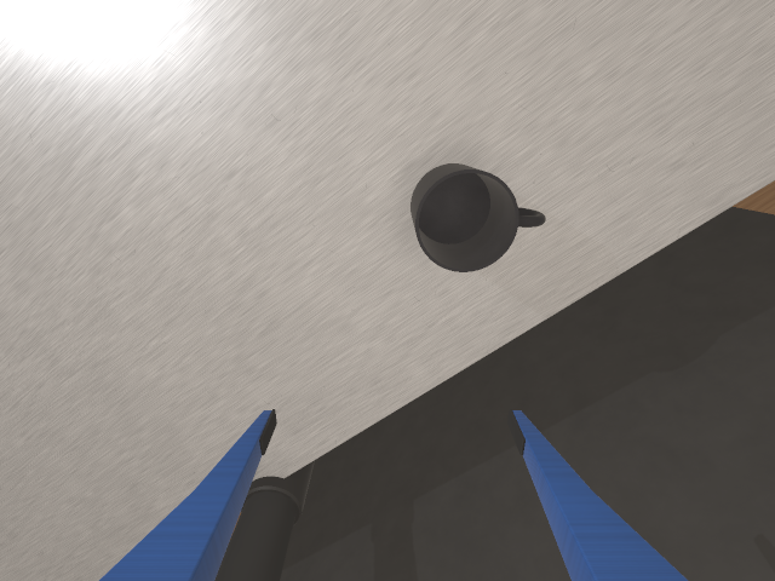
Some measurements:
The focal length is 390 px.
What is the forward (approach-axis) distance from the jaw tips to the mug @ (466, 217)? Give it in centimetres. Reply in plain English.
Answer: Ignoring sideways offset, the mug @ (466, 217) is ahead of the fingertips along the gripper's axis by 30.9 cm.
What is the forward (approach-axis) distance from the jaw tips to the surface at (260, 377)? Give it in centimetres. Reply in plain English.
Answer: Ignoring sideways offset, the surface at (260, 377) is ahead of the fingertips along the gripper's axis by 31.2 cm.
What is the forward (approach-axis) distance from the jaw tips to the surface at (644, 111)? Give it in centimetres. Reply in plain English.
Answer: Ignoring sideways offset, the surface at (644, 111) is ahead of the fingertips along the gripper's axis by 31.3 cm.
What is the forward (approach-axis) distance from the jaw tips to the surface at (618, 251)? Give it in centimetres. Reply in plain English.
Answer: Ignoring sideways offset, the surface at (618, 251) is ahead of the fingertips along the gripper's axis by 31.2 cm.
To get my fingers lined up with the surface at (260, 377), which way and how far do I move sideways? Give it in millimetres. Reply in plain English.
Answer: Measured sideways from the fingers, the position of the surface at (260, 377) is 168 mm to the left.
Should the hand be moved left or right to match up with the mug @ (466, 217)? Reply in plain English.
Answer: Aligning the TCP with the mug @ (466, 217) requires a shift to the right.
